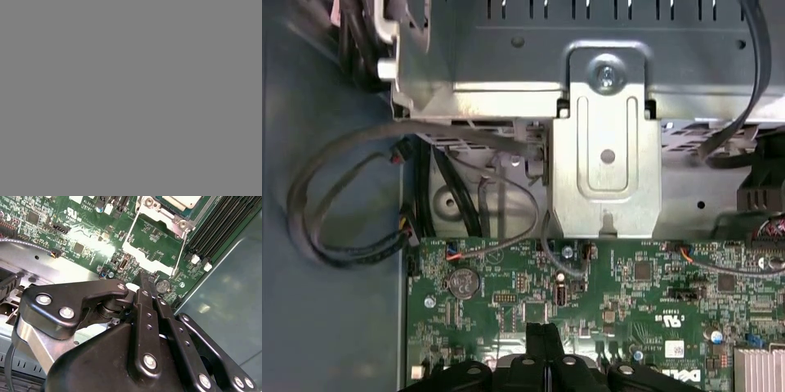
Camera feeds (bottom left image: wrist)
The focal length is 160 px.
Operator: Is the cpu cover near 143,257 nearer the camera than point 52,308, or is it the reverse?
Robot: Point 52,308.
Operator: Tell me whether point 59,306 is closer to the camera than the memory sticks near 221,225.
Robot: Yep.
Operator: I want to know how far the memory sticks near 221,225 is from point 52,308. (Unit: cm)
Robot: 20.4 centimetres.
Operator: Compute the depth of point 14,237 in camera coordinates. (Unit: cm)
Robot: 19.2 centimetres.
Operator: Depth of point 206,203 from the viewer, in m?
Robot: 0.176 metres.
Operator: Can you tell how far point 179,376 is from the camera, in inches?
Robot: 2.8 inches.
